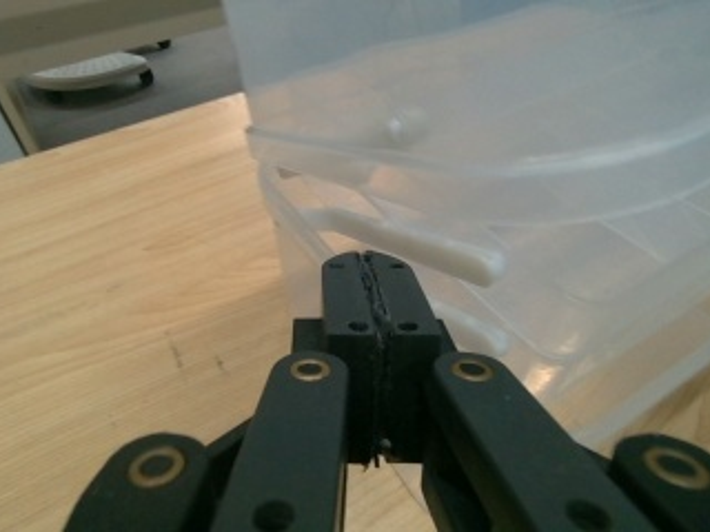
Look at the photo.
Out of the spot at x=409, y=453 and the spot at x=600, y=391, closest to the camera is the spot at x=409, y=453.
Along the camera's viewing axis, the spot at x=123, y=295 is three hundred three millimetres out.
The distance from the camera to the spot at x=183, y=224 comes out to three hundred fifty-three millimetres.
